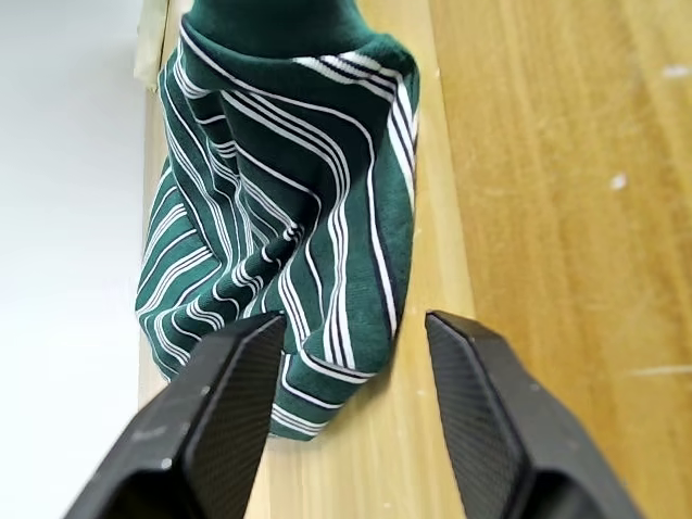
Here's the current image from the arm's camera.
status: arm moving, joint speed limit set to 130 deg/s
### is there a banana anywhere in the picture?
no, there isn't one

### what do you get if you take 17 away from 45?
28

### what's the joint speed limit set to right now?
the joint speed limit is set to 130 deg/s.

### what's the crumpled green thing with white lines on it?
a piece of striped clothing

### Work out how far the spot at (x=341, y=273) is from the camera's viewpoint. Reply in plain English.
Its depth is about 13.4 centimeters.

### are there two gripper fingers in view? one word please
yes

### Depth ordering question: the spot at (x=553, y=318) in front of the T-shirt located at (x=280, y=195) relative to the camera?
Yes

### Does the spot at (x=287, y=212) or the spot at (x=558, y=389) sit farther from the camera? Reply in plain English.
Probably the spot at (x=287, y=212).

